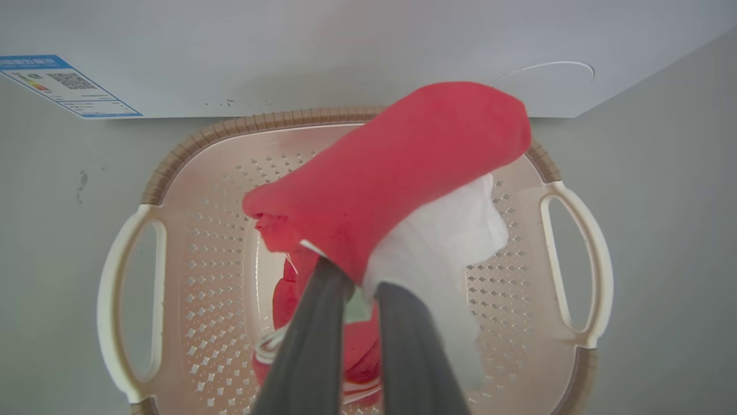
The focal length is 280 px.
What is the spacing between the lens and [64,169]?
312 millimetres

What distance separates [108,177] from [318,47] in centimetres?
29.0

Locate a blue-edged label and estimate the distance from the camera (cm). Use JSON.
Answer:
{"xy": [64, 86], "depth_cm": 25.1}

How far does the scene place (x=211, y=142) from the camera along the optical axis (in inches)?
8.24

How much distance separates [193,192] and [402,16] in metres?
0.202

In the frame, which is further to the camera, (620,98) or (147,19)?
(620,98)

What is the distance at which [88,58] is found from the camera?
220mm

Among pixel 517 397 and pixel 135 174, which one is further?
pixel 135 174

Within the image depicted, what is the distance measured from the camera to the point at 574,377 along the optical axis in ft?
0.611

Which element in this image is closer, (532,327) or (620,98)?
(532,327)

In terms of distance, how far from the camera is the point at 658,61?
0.251 meters

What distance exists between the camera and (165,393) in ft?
0.544

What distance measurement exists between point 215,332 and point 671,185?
619mm

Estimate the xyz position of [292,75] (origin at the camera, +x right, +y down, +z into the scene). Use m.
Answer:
(-0.068, -0.114, 0.258)

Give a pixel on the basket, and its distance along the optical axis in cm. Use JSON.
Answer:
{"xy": [190, 230], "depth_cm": 21.9}

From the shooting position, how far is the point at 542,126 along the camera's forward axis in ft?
1.318

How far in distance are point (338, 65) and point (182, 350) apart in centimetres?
25.0

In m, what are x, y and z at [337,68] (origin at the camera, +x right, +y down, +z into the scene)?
(-0.026, -0.117, 0.252)

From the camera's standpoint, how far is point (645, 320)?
0.360 meters
